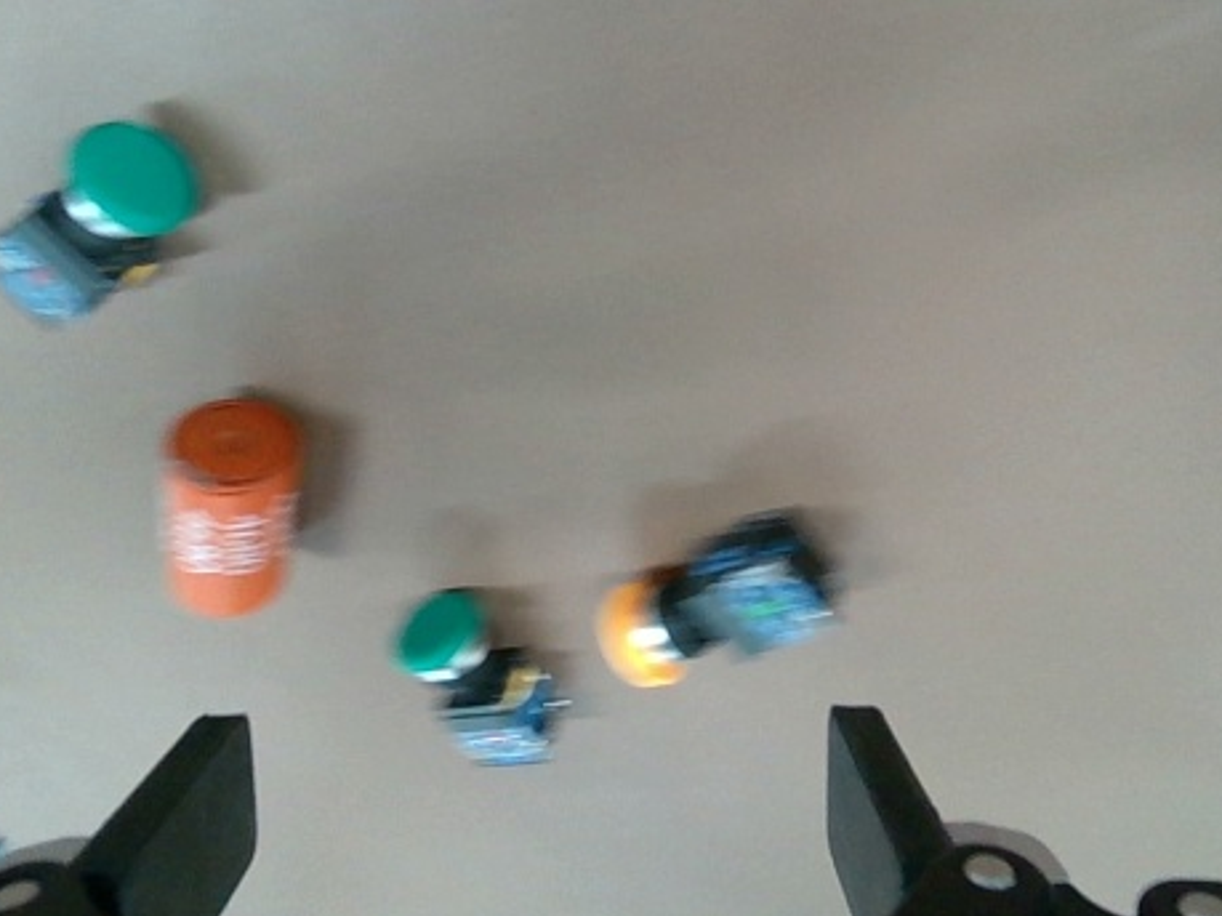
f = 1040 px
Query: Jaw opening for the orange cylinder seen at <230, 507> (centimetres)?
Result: 4.7 cm
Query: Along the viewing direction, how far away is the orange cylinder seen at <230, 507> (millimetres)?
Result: 366 mm
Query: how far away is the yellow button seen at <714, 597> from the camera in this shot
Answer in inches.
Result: 13.6 in
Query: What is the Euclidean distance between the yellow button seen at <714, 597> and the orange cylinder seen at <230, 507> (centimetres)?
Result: 17.4 cm
